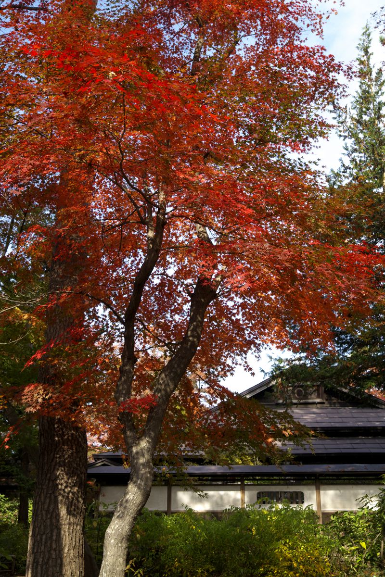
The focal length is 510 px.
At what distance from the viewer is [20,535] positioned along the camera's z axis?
13.4m

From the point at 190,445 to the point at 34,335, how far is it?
5.06 meters

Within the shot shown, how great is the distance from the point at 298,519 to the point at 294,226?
5.39 m

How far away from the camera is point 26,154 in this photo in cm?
721

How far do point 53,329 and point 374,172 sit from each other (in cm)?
1431

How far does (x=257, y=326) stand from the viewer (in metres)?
10.2

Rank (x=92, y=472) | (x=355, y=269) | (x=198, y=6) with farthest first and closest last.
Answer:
(x=92, y=472) → (x=198, y=6) → (x=355, y=269)

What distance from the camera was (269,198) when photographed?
7.66 m

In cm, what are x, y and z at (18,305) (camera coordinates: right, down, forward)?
(-312, 31, 905)

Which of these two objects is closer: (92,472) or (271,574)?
(271,574)

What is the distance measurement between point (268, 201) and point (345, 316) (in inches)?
154

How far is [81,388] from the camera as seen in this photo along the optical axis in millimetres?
8391

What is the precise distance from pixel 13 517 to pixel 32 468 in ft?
9.72

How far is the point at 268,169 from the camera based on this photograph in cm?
889

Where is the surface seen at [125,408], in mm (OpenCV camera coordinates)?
(-957, 1712, 7219)

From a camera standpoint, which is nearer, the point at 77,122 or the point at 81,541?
the point at 77,122

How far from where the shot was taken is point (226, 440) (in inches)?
363

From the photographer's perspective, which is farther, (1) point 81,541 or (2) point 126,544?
(1) point 81,541

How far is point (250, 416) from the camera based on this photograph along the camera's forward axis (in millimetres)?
9219

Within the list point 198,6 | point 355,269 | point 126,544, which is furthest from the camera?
point 198,6

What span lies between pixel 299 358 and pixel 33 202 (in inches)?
393

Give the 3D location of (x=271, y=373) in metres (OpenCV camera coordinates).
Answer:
(2.66, 2.89, 17.14)

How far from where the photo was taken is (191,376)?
88.1 ft
